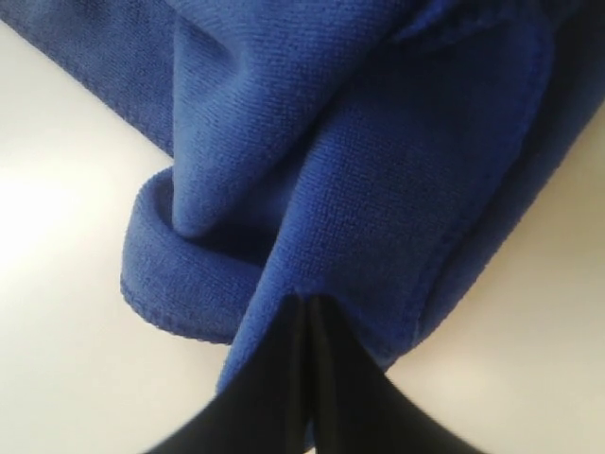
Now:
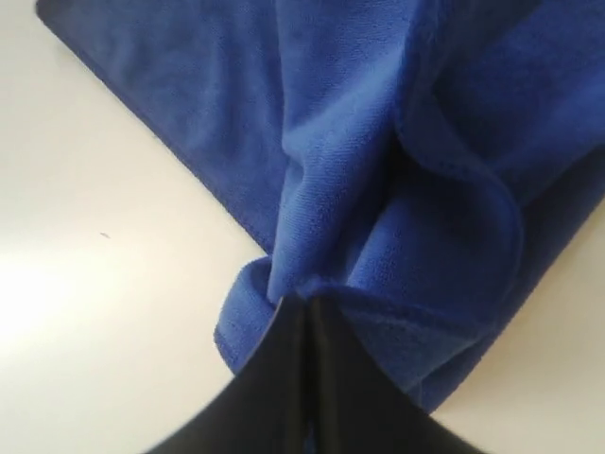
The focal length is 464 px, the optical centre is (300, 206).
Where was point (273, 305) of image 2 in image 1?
[187, 237]
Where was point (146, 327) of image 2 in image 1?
[48, 274]
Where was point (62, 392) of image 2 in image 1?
out of view
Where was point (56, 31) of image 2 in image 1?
out of view
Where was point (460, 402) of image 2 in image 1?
[457, 321]
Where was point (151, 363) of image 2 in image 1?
[66, 316]
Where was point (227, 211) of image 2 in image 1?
[111, 107]
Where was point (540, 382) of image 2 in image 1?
[564, 287]
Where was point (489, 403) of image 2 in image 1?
[495, 319]
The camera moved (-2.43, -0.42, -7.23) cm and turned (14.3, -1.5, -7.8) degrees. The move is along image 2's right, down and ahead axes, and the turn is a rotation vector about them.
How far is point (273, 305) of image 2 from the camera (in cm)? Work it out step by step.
In image 1: (187, 237)
Lens distortion: small
Corrected for the turn = (187, 237) rotated by (-14.3, 1.5, 7.8) degrees = (184, 341)
Disparity in x = 184 - 273 = -89 px
Pixels from centre = 184 - 300 = -116 px
Depth = (focal length * move right - pixels from centre * move ahead) / disparity = (464 * (-2.43) - (-116) * (-7.23)) / (-89) = (-1127.52 - 838.68) / (-89) = -1966.2 / (-89) = 22.1 cm
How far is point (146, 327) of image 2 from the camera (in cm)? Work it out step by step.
In image 1: (48, 274)
Lens distortion: small
Corrected for the turn = (48, 274) rotated by (-14.3, 1.5, 7.8) degrees = (34, 360)
Disparity in x = 34 - 146 = -112 px
Pixels from centre = 34 - 300 = -266 px
Depth = (focal length * move right - pixels from centre * move ahead) / disparity = (464 * (-2.43) - (-266) * (-7.23)) / (-112) = (-1127.52 - 1923.18) / (-112) = -3050.7 / (-112) = 27.2 cm
